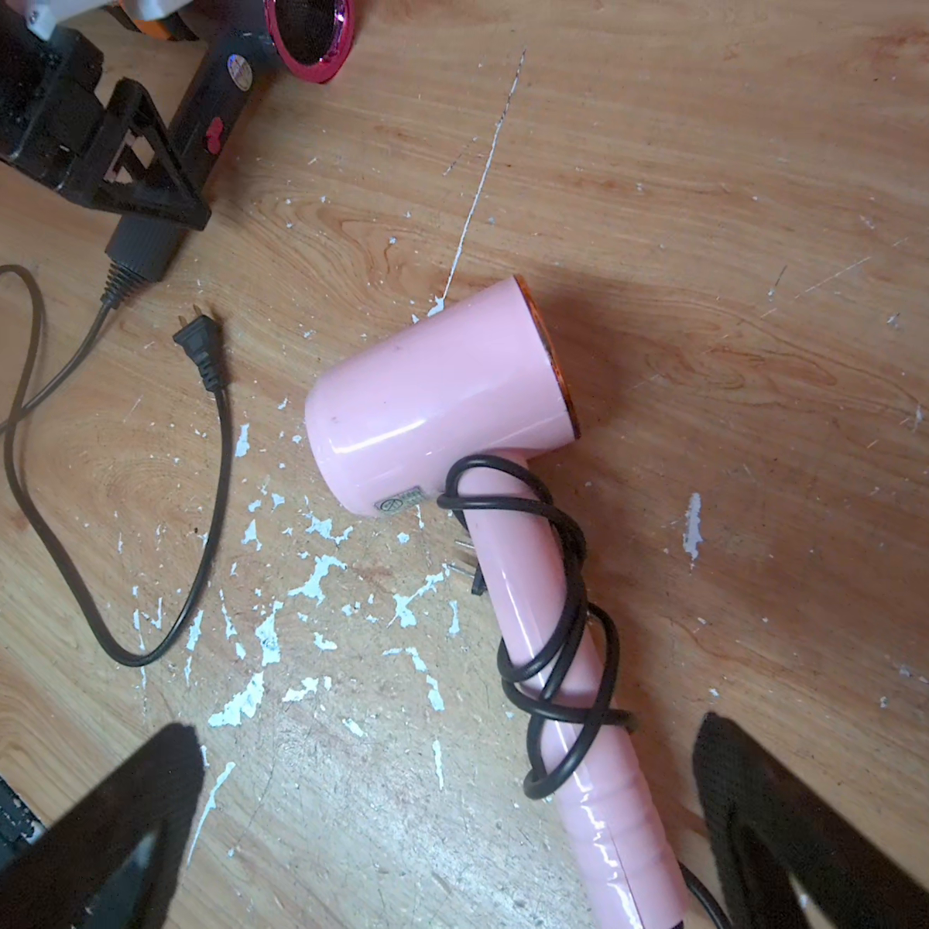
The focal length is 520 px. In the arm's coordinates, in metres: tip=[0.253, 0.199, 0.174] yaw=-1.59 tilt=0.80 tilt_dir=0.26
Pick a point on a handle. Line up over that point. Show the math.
Handle: pixel (618, 840)
Where the gripper would land: (530, 686)
Offset right in the image ≈ 0.028 m
Offset up in the image ≈ -0.045 m
Image right, in the arm's axes = (cos(yaw), sin(yaw)) = (cos(-1.59), sin(-1.59)) = (-0.019, -1.000)
Image up, in the arm's axes = (-sin(yaw), cos(yaw)) = (1.000, -0.019)
Move = offset right × image right + offset up × image up = 0.028 × (-0.019, -1.000) + (-0.045) × (1.000, -0.019) = (-0.046, -0.027) m
Target = tip + move = (0.253, 0.199) + (-0.046, -0.027) = (0.207, 0.172) m
Distance to move = √((-0.046)² + (-0.027)²) = 0.053 m
Lined up before the move (within 0.02 m)? 0.053 ≥ 0.02, so no
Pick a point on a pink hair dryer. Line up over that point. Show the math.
Pink hair dryer: pixel (432, 414)
Where the gripper would land: (530, 686)
Offset right in the image ≈ -0.034 m
Offset up in the image ≈ 0.097 m
Image right, in the arm's axes = (cos(yaw), sin(yaw)) = (cos(-1.59), sin(-1.59)) = (-0.019, -1.000)
Image up, in the arm's axes = (-sin(yaw), cos(yaw)) = (1.000, -0.019)
Move = offset right × image right + offset up × image up = -0.034 × (-0.019, -1.000) + 0.097 × (1.000, -0.019) = (0.098, 0.032) m
Target = tip + move = (0.253, 0.199) + (0.098, 0.032) = (0.351, 0.231) m
Distance to move = √(0.098² + 0.032²) = 0.103 m
Lined up before the move (within 0.02 m)? 0.103 ≥ 0.02, so no
